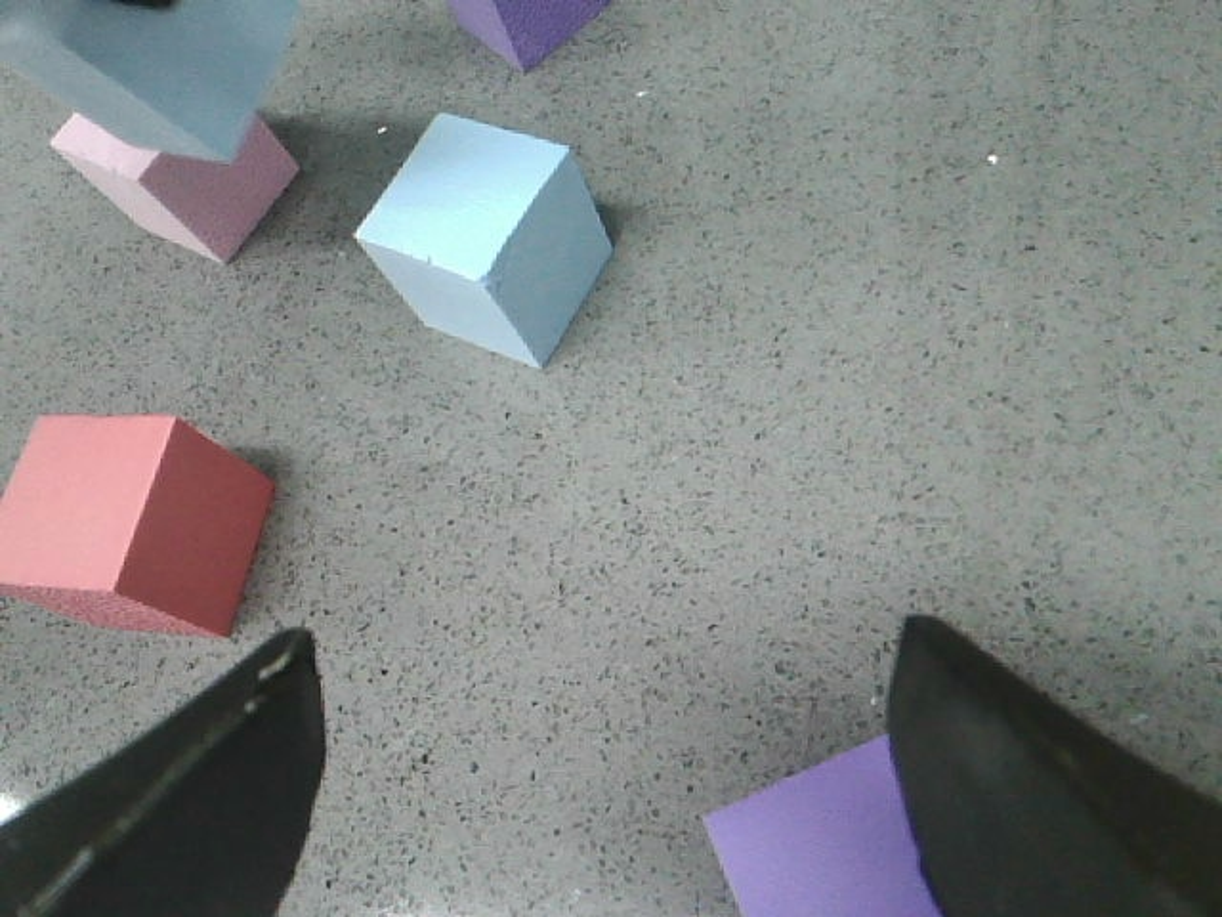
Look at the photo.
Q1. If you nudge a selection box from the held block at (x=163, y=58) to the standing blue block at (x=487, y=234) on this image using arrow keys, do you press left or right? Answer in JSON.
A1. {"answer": "right"}

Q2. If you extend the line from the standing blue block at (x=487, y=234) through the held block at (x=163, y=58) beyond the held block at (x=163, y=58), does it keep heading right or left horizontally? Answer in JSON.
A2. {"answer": "left"}

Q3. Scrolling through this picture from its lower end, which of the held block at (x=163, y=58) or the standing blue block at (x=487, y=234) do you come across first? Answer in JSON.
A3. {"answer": "the standing blue block"}

